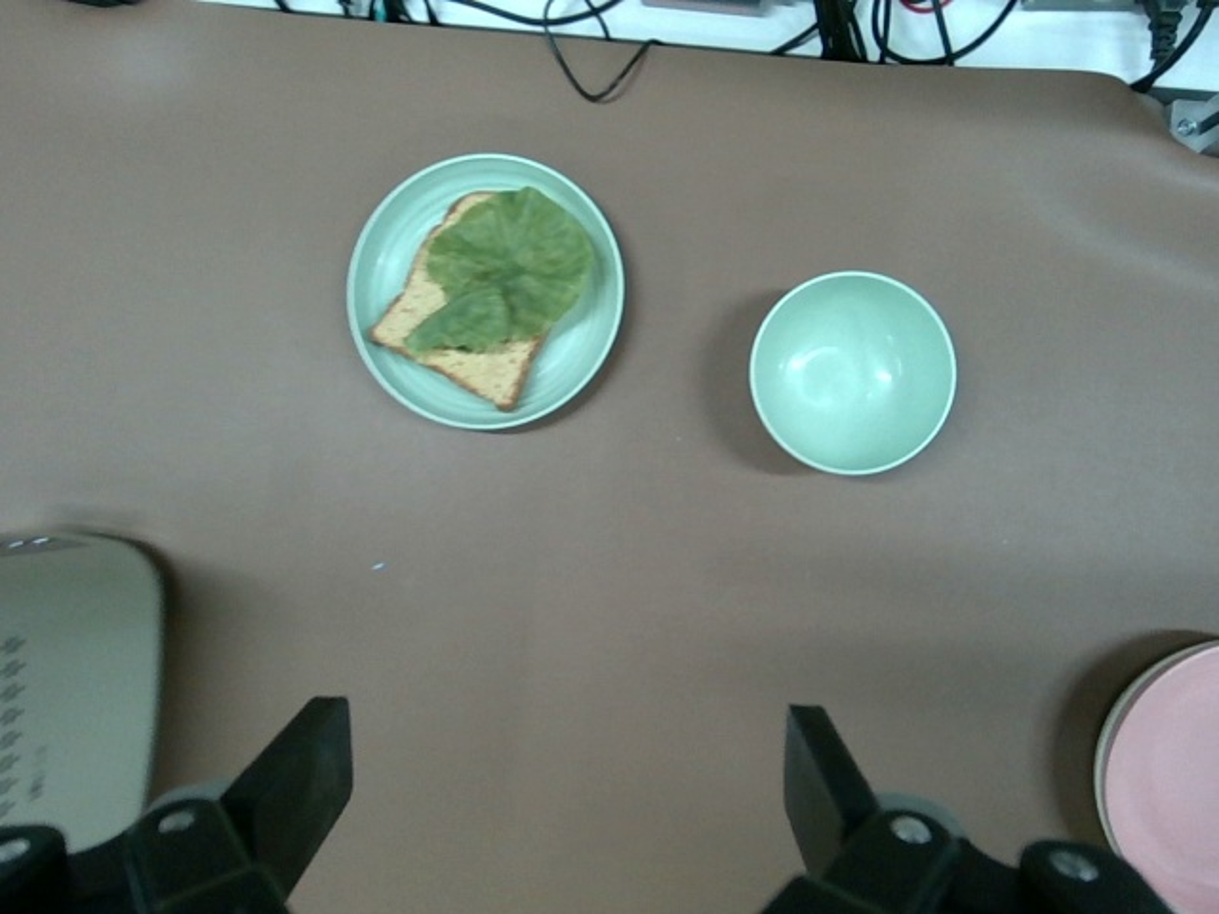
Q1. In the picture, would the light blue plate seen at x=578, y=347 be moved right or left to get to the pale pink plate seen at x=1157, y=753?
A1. Right.

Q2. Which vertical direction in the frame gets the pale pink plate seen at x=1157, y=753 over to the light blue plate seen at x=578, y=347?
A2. Up.

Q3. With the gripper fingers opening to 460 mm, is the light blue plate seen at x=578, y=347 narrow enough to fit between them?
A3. Yep.

